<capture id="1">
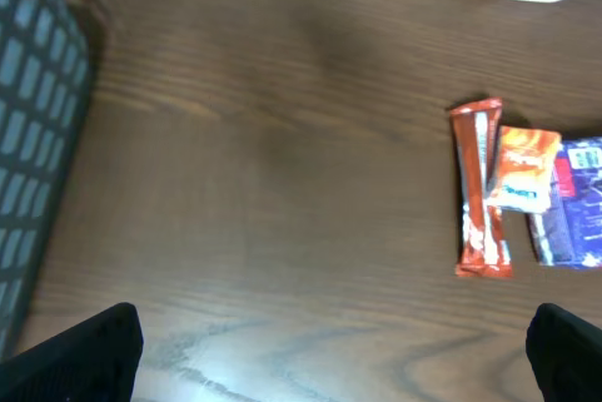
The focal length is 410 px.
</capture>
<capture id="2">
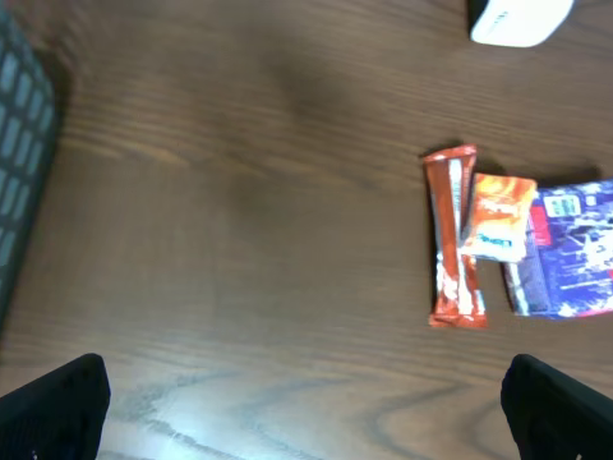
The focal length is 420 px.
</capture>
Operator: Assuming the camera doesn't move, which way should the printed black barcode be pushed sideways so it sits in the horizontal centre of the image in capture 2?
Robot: left
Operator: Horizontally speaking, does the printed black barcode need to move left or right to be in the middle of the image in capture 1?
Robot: left
